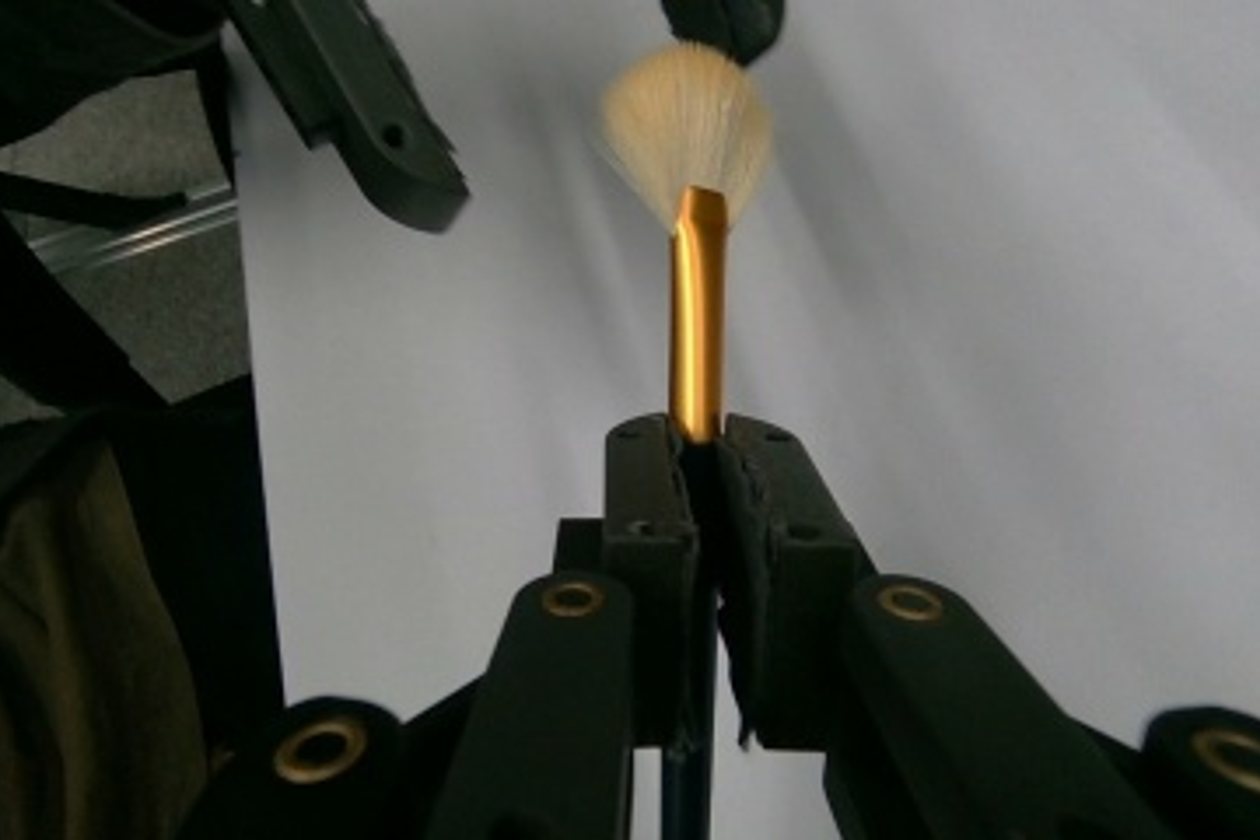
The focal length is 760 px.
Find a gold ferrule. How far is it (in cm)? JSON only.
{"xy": [698, 236], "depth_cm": 8.9}
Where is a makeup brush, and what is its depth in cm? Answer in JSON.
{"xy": [687, 127], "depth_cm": 9.1}
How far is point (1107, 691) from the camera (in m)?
0.16
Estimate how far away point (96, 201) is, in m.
1.16
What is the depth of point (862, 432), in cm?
19.3
